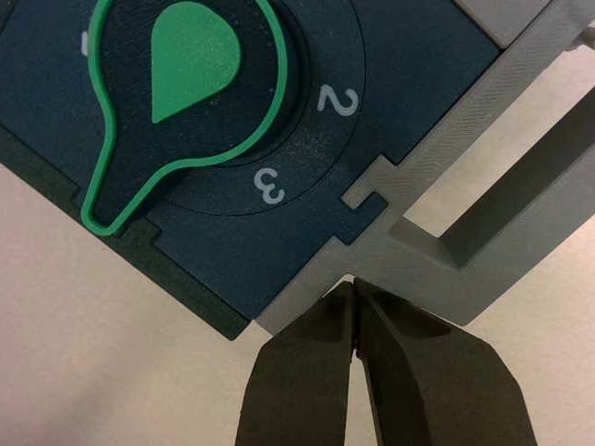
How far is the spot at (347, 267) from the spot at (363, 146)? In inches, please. Approximately 1.3 inches.
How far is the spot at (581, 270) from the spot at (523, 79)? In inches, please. Approximately 5.8 inches.
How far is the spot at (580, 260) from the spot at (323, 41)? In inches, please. Approximately 6.9 inches.
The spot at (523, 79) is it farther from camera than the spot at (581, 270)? no
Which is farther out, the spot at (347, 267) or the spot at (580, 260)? The spot at (580, 260) is further away.
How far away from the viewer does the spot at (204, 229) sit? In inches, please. Somewhere near 4.3 inches.
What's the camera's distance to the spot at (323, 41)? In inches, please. That's 3.4 inches.
